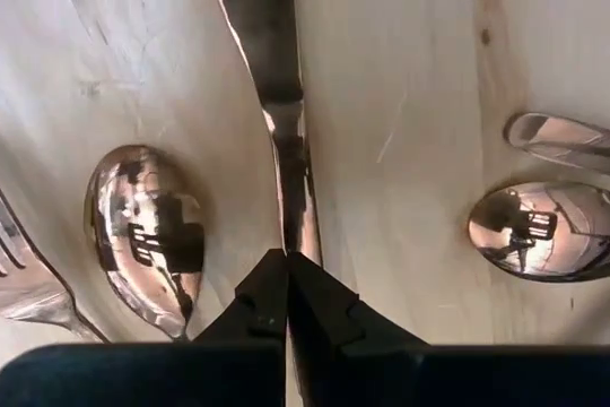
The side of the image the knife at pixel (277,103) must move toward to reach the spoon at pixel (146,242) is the left.
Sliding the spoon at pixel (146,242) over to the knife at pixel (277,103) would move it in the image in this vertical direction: up.
